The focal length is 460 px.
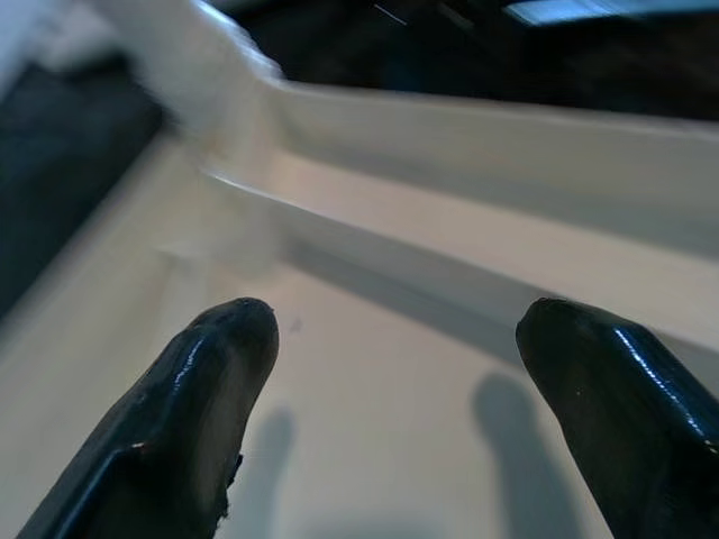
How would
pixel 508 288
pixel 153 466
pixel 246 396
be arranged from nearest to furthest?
pixel 153 466, pixel 246 396, pixel 508 288

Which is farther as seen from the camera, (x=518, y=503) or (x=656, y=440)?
(x=518, y=503)

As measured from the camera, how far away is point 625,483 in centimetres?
6.7

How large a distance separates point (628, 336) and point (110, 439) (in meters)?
0.076

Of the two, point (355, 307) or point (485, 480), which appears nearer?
point (485, 480)

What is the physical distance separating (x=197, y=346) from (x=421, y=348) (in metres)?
0.077

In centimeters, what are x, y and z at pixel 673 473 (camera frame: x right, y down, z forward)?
(4.0, 2.7, 5.9)

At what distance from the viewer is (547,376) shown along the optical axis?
0.298 ft

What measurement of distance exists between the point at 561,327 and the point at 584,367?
0.034 ft

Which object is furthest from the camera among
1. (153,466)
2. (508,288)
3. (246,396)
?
(508,288)

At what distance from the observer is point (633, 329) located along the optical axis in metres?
0.074

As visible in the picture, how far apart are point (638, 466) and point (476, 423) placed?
0.178 feet

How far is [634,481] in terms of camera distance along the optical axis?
0.214 feet

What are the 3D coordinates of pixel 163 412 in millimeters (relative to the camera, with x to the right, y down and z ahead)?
(-27, 20, 62)

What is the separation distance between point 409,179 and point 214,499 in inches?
5.23

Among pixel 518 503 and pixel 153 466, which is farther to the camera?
pixel 518 503

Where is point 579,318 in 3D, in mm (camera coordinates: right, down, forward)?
(38, 9, 82)

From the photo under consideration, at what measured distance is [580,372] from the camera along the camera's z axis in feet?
0.258

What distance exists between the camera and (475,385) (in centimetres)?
12.2

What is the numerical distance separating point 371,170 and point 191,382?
5.42 inches

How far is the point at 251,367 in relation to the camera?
0.087 m

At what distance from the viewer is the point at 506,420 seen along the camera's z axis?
114mm

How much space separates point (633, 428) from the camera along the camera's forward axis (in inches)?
2.58
